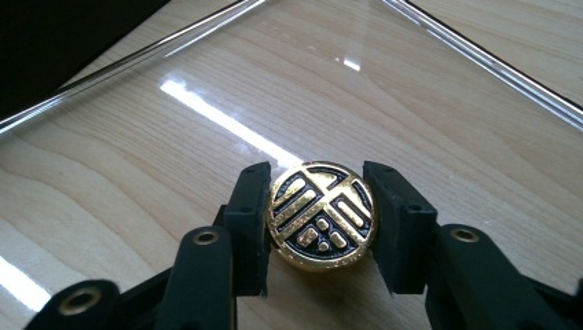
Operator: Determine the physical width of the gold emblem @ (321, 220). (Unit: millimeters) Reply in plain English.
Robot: About 28 millimetres across.
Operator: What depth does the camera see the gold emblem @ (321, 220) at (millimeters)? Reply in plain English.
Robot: I'd say 76 millimetres.
